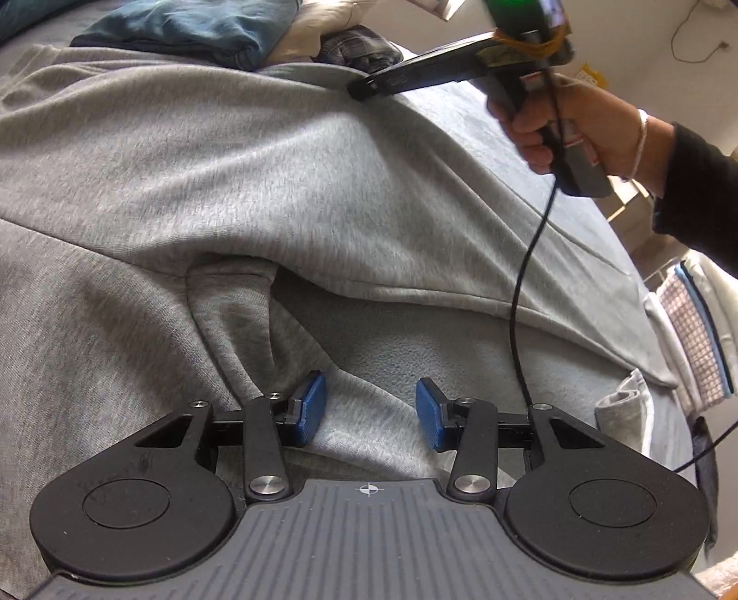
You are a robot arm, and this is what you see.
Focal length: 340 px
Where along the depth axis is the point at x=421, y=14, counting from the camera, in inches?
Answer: 43.4 inches.
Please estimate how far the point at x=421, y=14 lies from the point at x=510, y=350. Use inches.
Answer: 61.7 inches.
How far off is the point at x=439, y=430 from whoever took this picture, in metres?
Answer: 0.097 metres.
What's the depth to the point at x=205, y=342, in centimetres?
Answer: 12.1 centimetres.
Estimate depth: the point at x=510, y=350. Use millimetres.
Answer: 226 millimetres.
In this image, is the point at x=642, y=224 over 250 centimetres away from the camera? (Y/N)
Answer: N.
